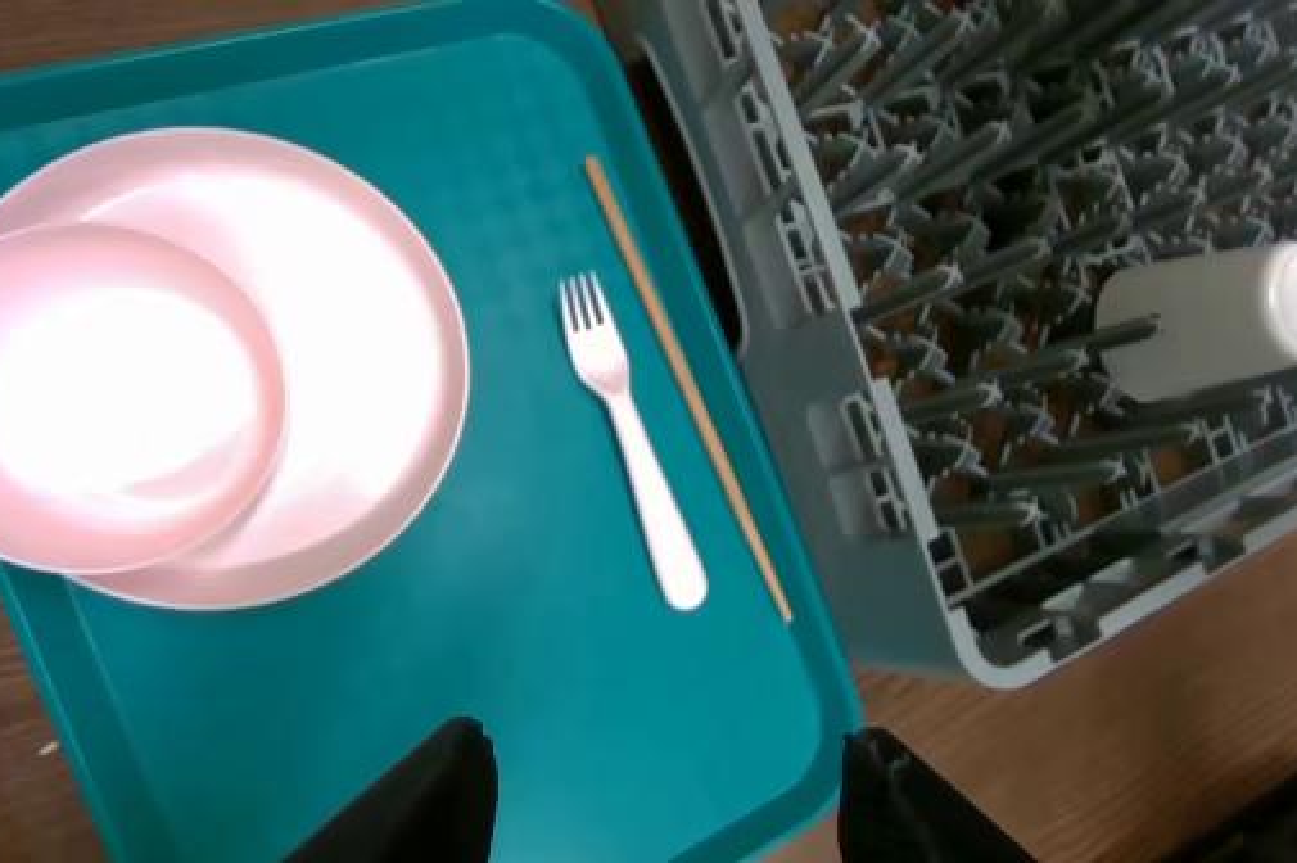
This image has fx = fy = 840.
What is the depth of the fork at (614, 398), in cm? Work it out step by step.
Physical size ≈ 16.1 cm
Edge pixels: (570, 281), (693, 608)
Size in the image = √((693 − 570)² + (608 − 281)²) = 349 px
Distance from the camera = focal length × physical size / size in the image = 840 × 16.1 / 349 = 38.8 cm
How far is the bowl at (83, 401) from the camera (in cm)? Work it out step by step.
Physical size ≈ 12.1 cm
Edge pixels: (80, 224), (80, 574)
Size in the image = 574 − 224 = 350 px
Distance from the camera = focal length × physical size / size in the image = 840 × 12.1 / 350 = 29.0 cm
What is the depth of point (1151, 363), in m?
0.427
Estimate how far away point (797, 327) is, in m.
0.351
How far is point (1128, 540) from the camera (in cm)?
42.9
